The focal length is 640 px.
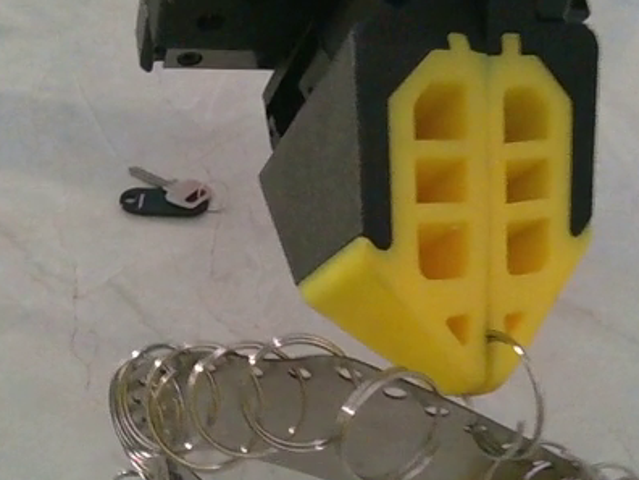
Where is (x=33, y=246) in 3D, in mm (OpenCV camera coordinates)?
(-147, 3, 317)

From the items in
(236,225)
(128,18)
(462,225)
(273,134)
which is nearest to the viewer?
(462,225)

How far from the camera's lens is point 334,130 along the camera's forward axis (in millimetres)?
112

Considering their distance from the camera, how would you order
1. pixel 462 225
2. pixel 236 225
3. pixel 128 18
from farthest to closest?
pixel 128 18 > pixel 236 225 > pixel 462 225

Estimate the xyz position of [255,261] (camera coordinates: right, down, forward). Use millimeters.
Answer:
(-33, 11, 330)

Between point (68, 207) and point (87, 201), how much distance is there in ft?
0.036

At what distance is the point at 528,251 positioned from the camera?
12.5 centimetres

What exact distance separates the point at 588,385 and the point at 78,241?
263mm

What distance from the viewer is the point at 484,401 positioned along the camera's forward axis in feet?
0.954

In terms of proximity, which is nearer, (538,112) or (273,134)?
(538,112)

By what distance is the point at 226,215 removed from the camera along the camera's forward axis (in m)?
0.350

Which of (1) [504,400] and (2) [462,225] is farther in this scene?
(1) [504,400]

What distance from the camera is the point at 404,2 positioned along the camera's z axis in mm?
113

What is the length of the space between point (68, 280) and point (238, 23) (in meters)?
0.217

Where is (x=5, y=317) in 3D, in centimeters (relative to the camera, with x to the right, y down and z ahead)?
(-14.7, 3.6, 28.6)

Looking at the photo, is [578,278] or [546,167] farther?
[578,278]

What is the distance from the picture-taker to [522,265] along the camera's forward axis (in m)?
0.126

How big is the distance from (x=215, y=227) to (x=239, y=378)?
21.9 cm

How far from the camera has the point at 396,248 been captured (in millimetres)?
108

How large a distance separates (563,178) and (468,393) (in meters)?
0.044

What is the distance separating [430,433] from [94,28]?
1.424ft

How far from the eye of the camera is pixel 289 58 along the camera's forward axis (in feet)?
0.471

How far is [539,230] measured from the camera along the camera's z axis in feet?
0.405
